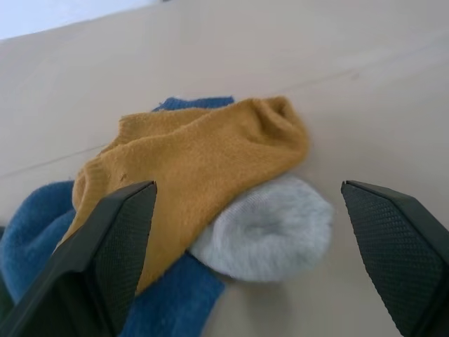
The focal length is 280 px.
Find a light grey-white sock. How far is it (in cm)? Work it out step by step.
Location: (270, 228)
Edges: (230, 276), (316, 190)
Size in pixels = √((316 − 230)² + (276 − 190)²) = 122 px
Real size ≈ 6.3 cm
Distance = focal length × real size / size in pixels = 280 × 6.3 / 122 = 14.5 cm
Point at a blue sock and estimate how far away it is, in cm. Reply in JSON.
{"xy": [41, 224], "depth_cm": 14.4}
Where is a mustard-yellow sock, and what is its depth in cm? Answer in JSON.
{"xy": [203, 158], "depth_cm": 16.9}
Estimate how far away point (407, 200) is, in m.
0.07
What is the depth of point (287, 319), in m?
0.12
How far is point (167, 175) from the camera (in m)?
0.16
